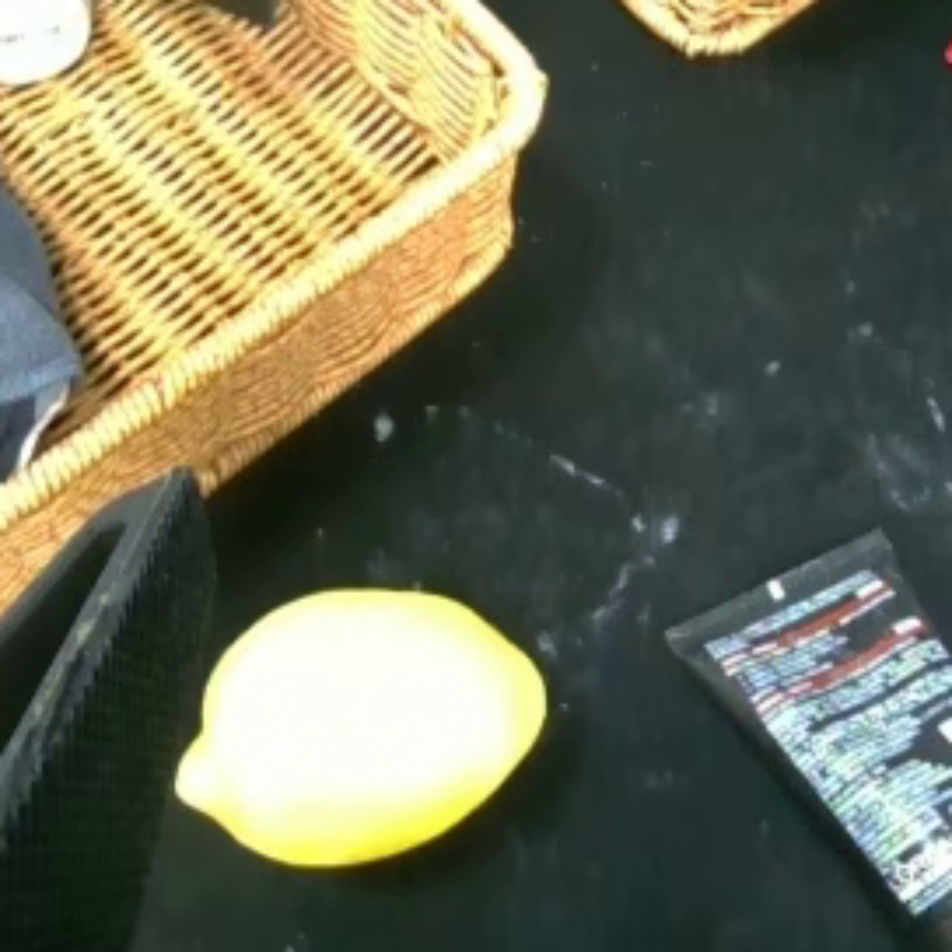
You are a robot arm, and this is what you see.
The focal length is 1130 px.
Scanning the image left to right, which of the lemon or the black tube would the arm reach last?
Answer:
the black tube
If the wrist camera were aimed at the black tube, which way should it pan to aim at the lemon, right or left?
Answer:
left
